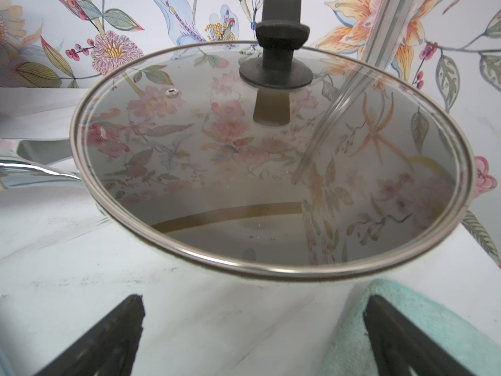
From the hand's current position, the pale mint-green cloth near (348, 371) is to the right.
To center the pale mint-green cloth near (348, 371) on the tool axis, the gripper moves 2.3 in to the right and 3.1 in down.
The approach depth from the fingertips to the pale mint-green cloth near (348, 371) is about 0.7 in.
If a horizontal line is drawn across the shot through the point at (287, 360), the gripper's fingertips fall above it.
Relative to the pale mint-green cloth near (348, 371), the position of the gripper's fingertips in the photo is higher.
